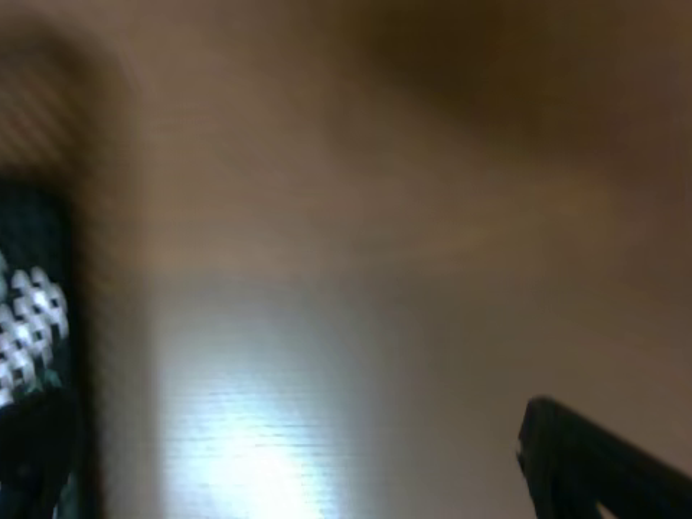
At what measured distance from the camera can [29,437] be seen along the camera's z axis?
75mm

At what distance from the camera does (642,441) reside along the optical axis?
24.3 centimetres

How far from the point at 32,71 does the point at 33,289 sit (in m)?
0.119

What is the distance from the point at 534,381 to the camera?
24.2 centimetres

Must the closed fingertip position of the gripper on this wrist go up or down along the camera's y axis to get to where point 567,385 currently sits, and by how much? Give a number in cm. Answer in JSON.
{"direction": "down", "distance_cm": 2.8}

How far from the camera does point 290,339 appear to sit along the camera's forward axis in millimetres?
243

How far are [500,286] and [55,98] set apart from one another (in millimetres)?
255

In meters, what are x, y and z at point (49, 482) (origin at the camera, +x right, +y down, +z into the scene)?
(-0.055, 0.042, 0.081)

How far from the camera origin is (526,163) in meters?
0.238

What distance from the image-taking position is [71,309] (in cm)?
23.7

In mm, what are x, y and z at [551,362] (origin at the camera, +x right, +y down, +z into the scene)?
(101, 51, 242)

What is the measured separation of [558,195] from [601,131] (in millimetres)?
36

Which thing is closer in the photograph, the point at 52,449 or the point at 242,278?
the point at 52,449

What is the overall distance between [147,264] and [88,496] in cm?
13.1

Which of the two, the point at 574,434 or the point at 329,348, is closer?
the point at 574,434

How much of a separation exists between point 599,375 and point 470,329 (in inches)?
2.57

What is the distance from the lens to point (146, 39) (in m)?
0.236

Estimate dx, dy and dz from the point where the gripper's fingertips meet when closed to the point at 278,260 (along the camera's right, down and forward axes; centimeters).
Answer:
(-2.5, -3.4, 14.6)

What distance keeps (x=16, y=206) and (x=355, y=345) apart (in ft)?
0.642

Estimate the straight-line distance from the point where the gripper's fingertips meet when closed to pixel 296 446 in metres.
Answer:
0.165

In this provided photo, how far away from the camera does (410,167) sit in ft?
0.782

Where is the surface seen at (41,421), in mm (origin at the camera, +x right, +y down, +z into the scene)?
(-55, 30, 79)

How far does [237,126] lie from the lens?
0.238 m

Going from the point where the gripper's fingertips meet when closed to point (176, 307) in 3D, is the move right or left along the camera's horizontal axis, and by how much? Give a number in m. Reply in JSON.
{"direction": "left", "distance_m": 0.081}

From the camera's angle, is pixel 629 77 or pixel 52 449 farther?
pixel 629 77
